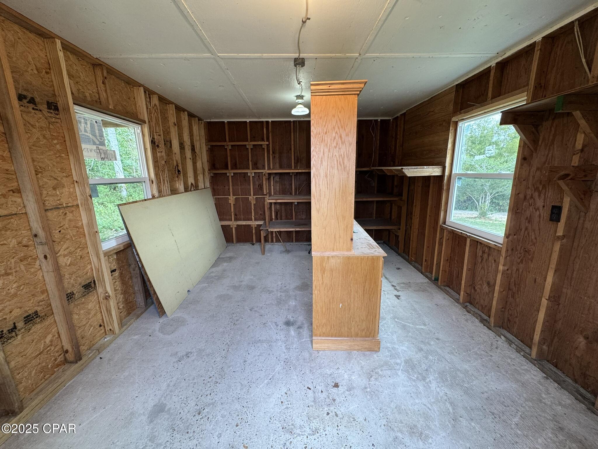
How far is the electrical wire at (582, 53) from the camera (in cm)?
151.6
